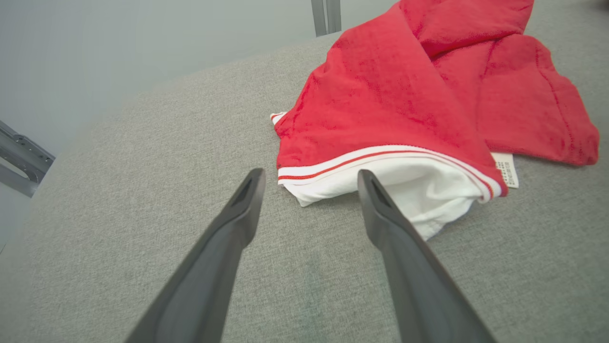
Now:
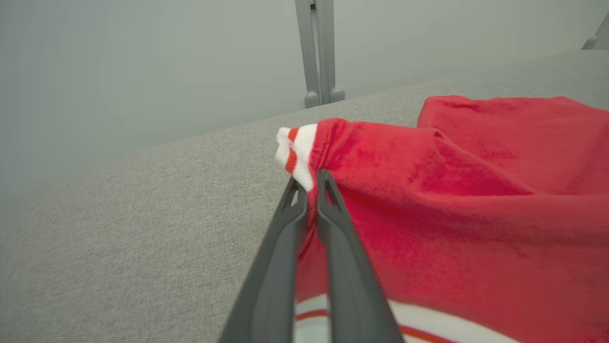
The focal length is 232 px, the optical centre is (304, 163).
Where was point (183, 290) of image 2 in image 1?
[243, 121]
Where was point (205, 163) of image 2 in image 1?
[243, 69]
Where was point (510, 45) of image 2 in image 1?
out of view
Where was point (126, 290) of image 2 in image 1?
[207, 126]
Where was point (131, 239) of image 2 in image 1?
[202, 108]
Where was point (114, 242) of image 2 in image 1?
[191, 110]
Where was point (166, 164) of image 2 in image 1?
[214, 73]
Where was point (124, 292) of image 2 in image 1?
[206, 128]
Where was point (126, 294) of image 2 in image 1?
[207, 128]
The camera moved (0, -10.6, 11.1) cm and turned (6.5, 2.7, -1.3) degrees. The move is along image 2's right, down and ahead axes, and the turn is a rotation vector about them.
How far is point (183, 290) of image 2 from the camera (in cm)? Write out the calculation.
Same point in image 1: (243, 121)
Lens distortion: small
Without the rotation = (243, 121) rotated by (-6.5, -2.7, 1.3) degrees = (233, 146)
Parallax in y = 146 - 290 = -144 px
Pixels from centre = 146 - 163 = -17 px
Depth = (focal length · move down - pixels from centre · move ahead) / parallax = (232 · (-10.6) - (-17) · 11.1) / (-144) = (-2459.2 - (-188.7)) / (-144) = -2270.5 / (-144) = 15.8 cm
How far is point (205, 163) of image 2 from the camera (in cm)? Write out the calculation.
Same point in image 1: (243, 69)
Lens distortion: small
Without the rotation = (243, 69) rotated by (-6.5, -2.7, 1.3) degrees = (236, 96)
Parallax in y = 96 - 163 = -67 px
Pixels from centre = 96 - 163 = -67 px
Depth = (focal length · move down - pixels from centre · move ahead) / parallax = (232 · (-10.6) - (-67) · 11.1) / (-67) = (-2459.2 - (-743.7)) / (-67) = -1715.5 / (-67) = 25.6 cm
